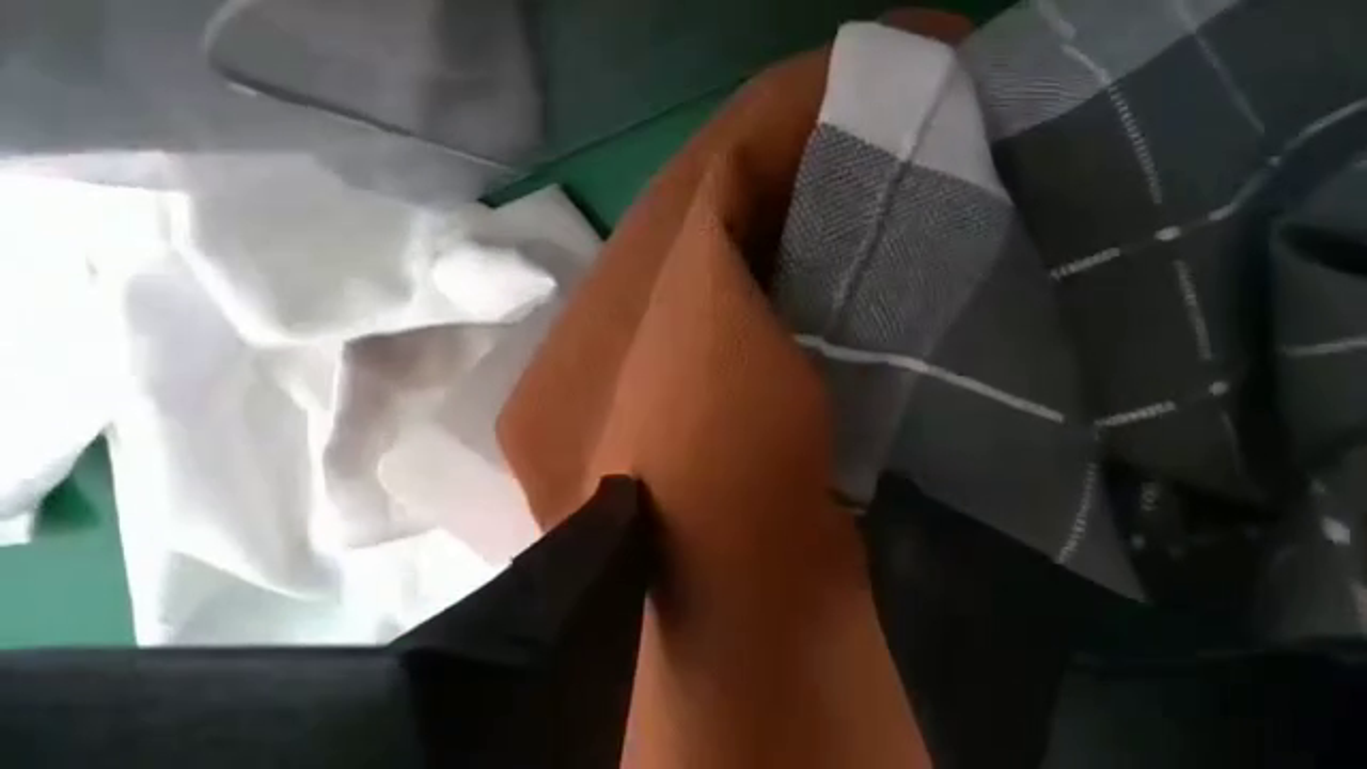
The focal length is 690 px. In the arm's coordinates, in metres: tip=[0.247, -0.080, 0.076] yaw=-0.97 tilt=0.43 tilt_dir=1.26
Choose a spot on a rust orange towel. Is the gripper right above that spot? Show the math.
Rust orange towel: pixel (737, 428)
Going straight down, the gripper lands at: (753, 512)
Offset right in the picture ≈ 0.000 m
Offset up in the picture ≈ 0.014 m
Picture right, in the arm's axes = (cos(yaw), sin(yaw)) = (cos(-0.97), sin(-0.97)) = (0.565, -0.825)
Picture up, in the arm's axes = (-sin(yaw), cos(yaw)) = (0.825, 0.565)
Move = offset right * picture right + offset up * picture up = 0.000 * (0.565, -0.825) + 0.014 * (0.825, 0.565) = (0.012, 0.008) m
Target = tip + move = (0.247, -0.080) + (0.012, 0.008) = (0.259, -0.072) m
Distance to move = sqrt(0.012^2 + 0.008^2) = 0.014 m
Lined up (within 0.02 m)? 0.014 < 0.02, so yes
